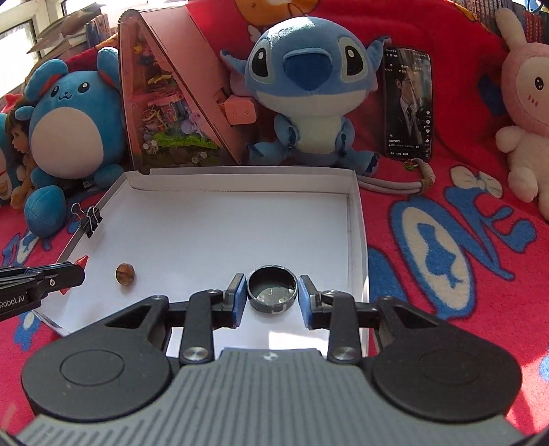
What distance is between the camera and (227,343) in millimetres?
177

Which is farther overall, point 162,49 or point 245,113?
point 245,113

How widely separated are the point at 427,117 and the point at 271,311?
12.69 inches

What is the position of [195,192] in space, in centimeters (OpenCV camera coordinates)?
(-9.4, -3.3, 30.5)

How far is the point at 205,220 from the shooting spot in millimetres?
269

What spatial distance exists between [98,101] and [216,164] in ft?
0.68

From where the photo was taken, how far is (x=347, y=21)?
262 mm

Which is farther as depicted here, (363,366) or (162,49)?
(162,49)

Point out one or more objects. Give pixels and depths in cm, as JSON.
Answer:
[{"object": "phone", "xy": [408, 103], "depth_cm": 28.9}, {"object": "red blanket", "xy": [446, 212], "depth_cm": 23.7}]

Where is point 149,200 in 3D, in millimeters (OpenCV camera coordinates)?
(-159, -24, 306)

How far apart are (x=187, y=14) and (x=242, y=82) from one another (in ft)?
0.45

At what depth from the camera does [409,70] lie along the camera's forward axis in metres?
0.27

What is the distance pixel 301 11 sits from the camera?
0.26 m

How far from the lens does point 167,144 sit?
32.5cm

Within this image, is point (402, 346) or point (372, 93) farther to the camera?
point (372, 93)

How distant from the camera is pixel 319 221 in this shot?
250 mm

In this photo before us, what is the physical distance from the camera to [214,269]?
0.22 m

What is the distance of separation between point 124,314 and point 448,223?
286 mm
